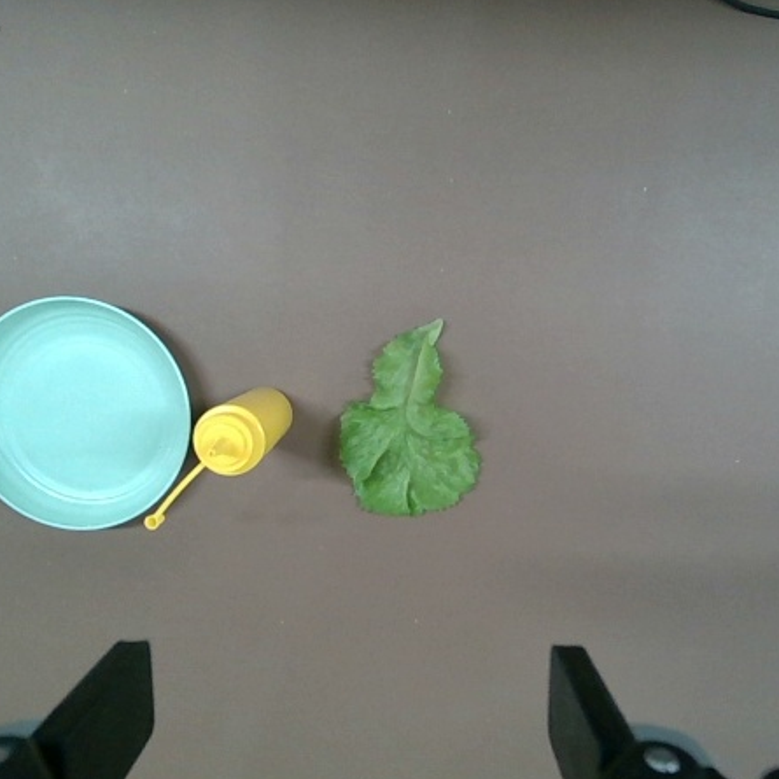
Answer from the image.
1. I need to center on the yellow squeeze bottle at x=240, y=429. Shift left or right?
left
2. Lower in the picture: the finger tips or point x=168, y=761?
point x=168, y=761
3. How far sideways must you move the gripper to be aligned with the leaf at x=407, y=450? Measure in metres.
right: 0.019 metres
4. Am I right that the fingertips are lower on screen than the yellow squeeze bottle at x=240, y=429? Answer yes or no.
yes
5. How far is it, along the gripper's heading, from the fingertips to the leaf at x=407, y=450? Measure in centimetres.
41.4 centimetres
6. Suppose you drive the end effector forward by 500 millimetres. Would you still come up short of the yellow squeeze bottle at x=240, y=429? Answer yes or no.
no
